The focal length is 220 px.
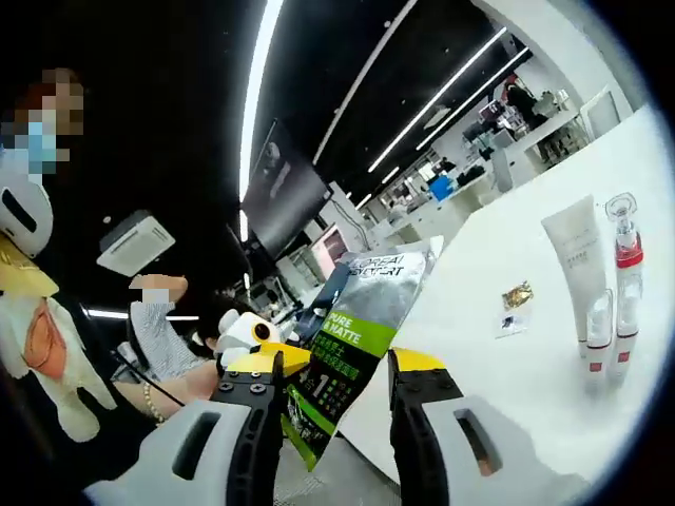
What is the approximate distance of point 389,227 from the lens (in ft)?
12.768

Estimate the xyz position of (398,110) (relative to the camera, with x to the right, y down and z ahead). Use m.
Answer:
(1.312, -2.955, 3.752)

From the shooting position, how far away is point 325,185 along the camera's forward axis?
0.662 metres

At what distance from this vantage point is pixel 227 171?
2.623 metres

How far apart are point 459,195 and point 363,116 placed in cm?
229.4

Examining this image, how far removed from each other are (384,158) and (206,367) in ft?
19.624

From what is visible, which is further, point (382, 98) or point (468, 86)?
point (468, 86)

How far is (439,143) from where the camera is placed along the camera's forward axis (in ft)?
16.375

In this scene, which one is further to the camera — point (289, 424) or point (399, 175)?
point (399, 175)

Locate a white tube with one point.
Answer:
[575, 263]

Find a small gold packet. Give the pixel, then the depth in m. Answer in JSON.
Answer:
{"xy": [516, 295], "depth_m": 0.322}

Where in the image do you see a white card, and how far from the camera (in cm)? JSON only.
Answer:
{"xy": [505, 322], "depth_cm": 29.5}

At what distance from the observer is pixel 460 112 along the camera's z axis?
4330mm

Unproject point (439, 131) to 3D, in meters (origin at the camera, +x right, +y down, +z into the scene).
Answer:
(2.804, -3.283, 4.822)

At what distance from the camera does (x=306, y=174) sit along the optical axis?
69.1cm

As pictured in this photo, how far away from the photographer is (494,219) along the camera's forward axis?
0.749m

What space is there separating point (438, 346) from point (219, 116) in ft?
8.346

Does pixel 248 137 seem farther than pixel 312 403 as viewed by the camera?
Yes

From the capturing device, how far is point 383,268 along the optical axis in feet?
0.485

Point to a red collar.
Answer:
[622, 247]

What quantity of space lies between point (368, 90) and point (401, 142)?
104.47 inches

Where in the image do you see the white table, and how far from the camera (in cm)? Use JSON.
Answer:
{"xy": [496, 370], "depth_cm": 22.8}
